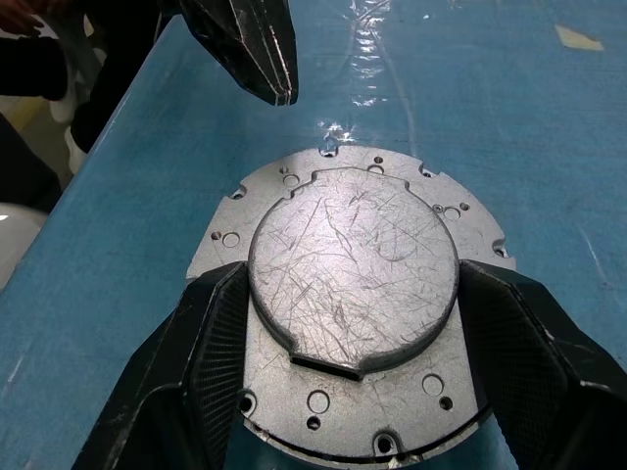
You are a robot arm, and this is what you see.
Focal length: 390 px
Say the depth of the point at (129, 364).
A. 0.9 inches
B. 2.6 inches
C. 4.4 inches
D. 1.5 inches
B
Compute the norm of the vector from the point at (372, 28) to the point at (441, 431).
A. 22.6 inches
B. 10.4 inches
B
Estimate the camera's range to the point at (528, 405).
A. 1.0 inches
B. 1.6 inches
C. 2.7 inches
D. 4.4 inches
C
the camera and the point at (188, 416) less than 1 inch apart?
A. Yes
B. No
B
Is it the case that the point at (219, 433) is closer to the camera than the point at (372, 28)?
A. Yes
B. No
A
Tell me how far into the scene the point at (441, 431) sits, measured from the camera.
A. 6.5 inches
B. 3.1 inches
B
